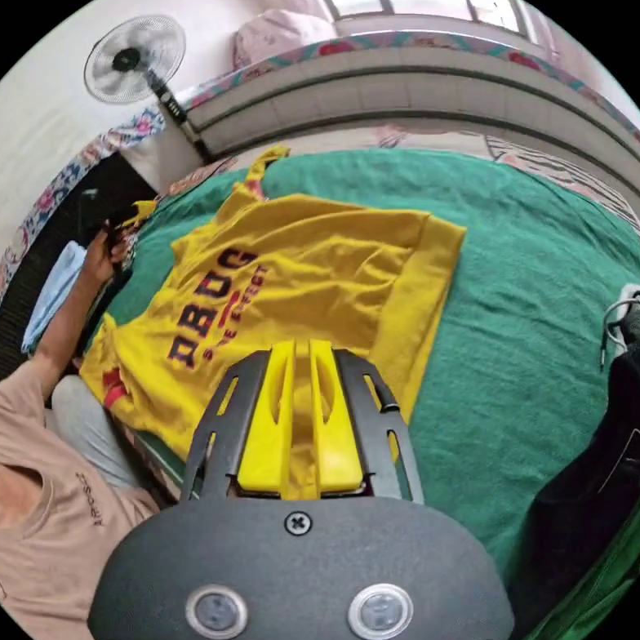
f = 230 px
Is the point at (x=477, y=402) or the point at (x=123, y=469) the nearer one? Format: JSON
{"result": "point at (x=477, y=402)"}
What's the z-distance of the point at (x=290, y=188) from the camera? In metres, please. Format: JSON
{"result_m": 0.725}
Which is farther from the spot the photo was taken from, the point at (x=281, y=171) or the point at (x=136, y=188)? Format: JSON
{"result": "point at (x=136, y=188)"}
How far is the point at (x=374, y=167) away from the point at (x=281, y=171)? In metres, please. Format: JSON
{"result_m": 0.360}
Given the point at (x=374, y=167) and the point at (x=479, y=237), return the one closer to the camera. Format: JSON
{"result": "point at (x=479, y=237)"}
Distance between the point at (x=477, y=402) and the point at (x=479, y=237) please
In metres, please. Format: JSON
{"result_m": 0.359}
